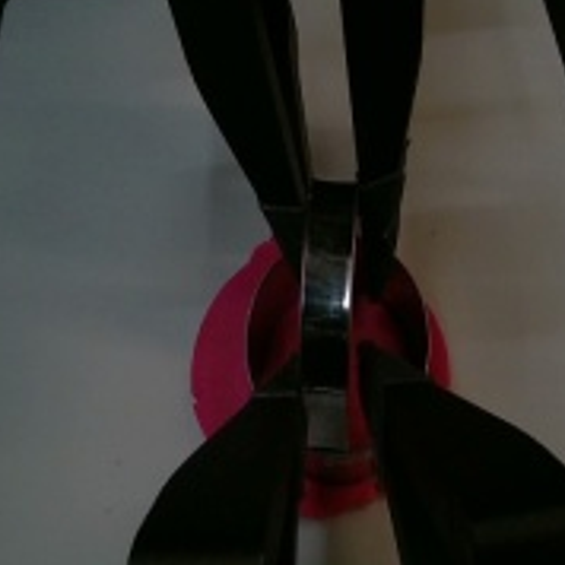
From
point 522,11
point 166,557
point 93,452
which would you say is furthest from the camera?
point 522,11

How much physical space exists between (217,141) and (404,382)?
115mm

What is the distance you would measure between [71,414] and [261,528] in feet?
0.383

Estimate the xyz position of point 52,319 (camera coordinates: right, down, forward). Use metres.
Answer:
(-0.081, 0.010, 0.182)

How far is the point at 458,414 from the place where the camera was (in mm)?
103

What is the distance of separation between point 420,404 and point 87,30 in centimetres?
19.2

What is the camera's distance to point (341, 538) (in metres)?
0.147

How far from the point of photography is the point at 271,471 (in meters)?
0.091

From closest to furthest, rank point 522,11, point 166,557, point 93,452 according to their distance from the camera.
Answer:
point 166,557 < point 93,452 < point 522,11

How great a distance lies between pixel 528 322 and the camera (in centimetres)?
16.7

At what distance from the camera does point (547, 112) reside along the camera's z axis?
19.5cm

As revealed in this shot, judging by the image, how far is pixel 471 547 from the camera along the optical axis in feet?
0.226

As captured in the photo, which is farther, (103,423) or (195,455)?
(103,423)

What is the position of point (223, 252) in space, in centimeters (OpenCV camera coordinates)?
(-2.1, -0.8, 18.5)

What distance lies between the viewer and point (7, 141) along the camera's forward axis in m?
0.209

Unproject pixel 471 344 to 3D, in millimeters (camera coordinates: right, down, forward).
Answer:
(65, 16, 166)

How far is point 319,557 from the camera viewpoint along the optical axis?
5.76 inches

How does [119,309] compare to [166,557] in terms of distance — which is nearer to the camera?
[166,557]

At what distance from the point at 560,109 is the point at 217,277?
14.7cm

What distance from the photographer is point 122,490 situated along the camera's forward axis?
16.1 cm

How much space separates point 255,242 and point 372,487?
0.255 feet

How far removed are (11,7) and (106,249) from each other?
0.106 metres

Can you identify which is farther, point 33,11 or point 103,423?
point 33,11
